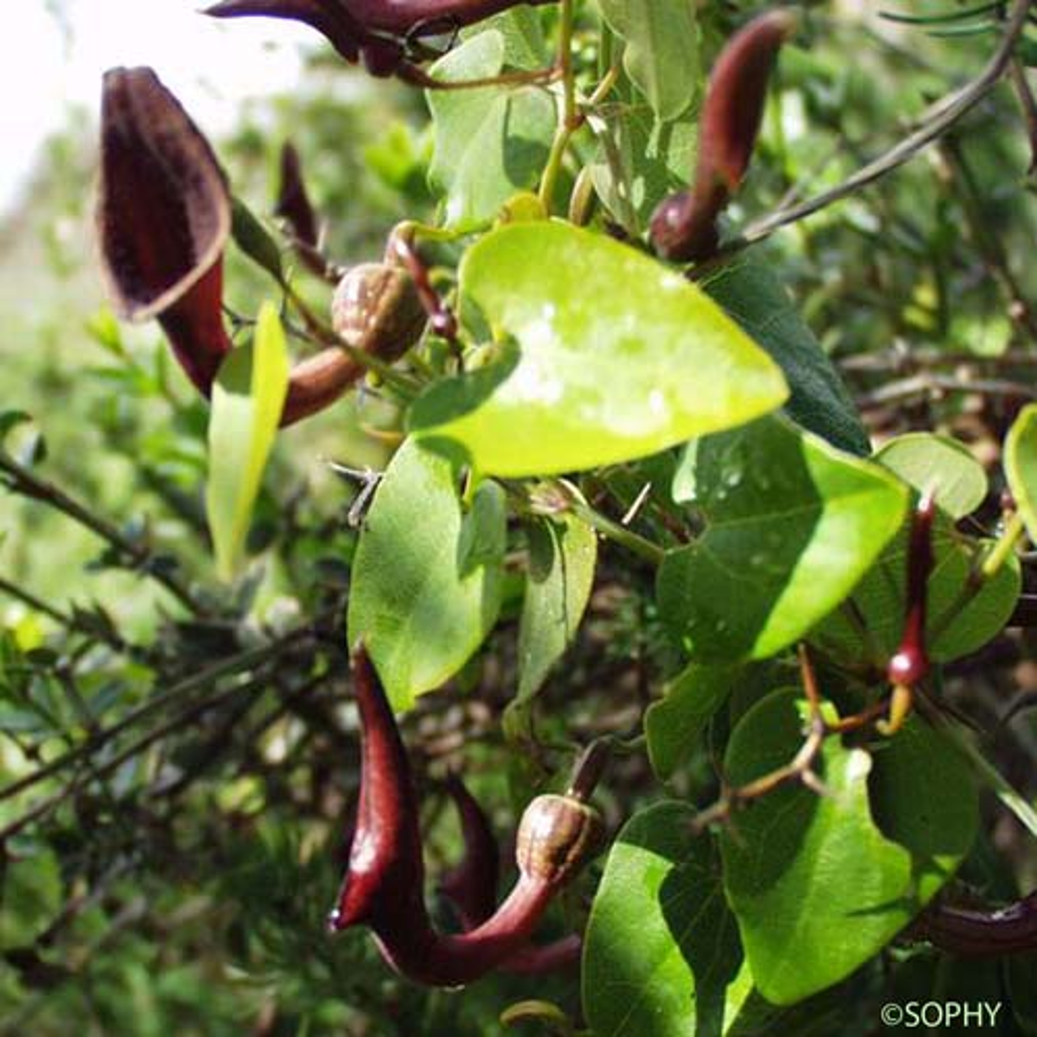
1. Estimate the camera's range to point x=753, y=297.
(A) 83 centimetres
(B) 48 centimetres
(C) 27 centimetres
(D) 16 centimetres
C
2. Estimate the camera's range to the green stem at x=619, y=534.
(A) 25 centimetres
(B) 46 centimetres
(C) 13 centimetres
A
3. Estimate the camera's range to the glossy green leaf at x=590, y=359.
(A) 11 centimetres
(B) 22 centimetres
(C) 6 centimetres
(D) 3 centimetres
B
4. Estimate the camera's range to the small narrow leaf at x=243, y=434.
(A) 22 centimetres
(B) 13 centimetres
A
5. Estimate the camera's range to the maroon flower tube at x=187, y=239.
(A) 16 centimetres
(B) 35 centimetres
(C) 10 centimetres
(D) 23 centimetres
D
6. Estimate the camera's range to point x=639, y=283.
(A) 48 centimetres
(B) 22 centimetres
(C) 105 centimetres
B
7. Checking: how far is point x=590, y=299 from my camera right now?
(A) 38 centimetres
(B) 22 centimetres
B
